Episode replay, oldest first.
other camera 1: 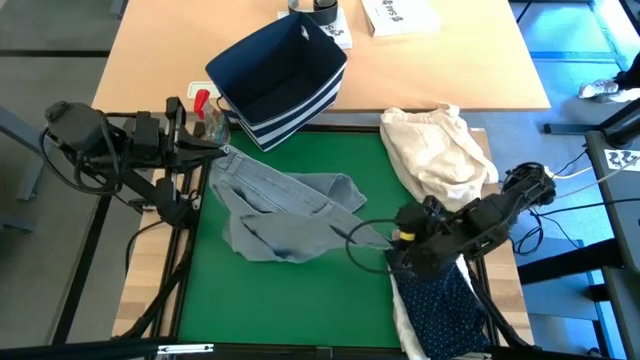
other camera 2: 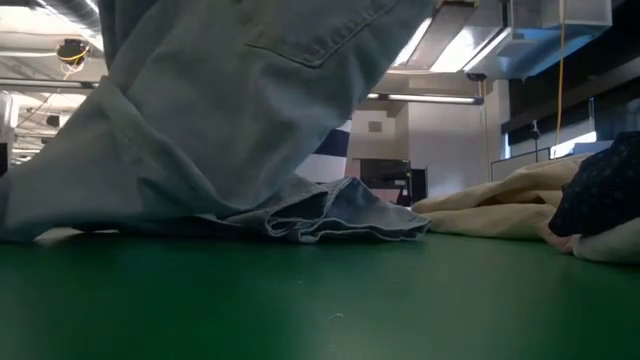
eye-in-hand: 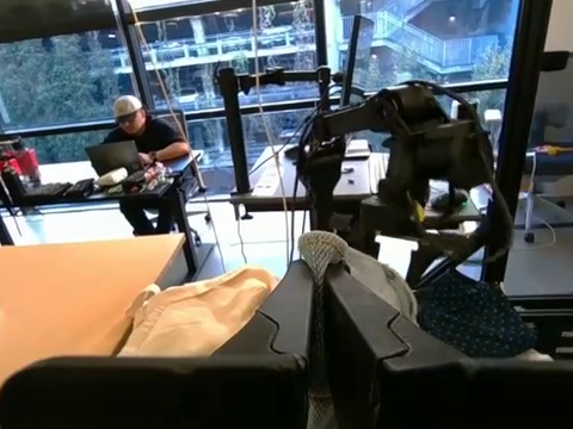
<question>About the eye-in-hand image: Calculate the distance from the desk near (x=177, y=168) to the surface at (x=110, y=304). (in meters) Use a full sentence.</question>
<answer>Measured in 3D, the distance from the desk near (x=177, y=168) to the surface at (x=110, y=304) is 1.46 m.</answer>
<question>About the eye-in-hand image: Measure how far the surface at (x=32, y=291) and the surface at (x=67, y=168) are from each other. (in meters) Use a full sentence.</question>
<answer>The surface at (x=67, y=168) lies at a distance from the surface at (x=32, y=291) of about 1.64 m.</answer>
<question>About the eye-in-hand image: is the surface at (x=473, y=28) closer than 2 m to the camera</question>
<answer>No.</answer>
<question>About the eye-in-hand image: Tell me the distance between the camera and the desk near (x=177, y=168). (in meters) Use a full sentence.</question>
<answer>The camera's distance to the desk near (x=177, y=168) comes out to 2.39 m.</answer>
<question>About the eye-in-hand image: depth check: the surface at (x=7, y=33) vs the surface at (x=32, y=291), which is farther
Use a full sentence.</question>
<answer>Between the surface at (x=7, y=33) and the surface at (x=32, y=291), the object deeper in the scene is the surface at (x=7, y=33).</answer>
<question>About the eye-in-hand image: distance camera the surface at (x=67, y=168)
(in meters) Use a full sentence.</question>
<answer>The depth of the surface at (x=67, y=168) is 2.52 m.</answer>
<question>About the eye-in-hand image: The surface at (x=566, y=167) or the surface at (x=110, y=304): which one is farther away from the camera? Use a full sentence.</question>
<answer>Ranking the surface at (x=566, y=167) and the surface at (x=110, y=304) by depth, the farther comes out as the surface at (x=566, y=167).</answer>
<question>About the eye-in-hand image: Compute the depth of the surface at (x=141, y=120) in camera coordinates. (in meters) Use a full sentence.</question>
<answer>The surface at (x=141, y=120) is at a depth of 2.57 m.</answer>
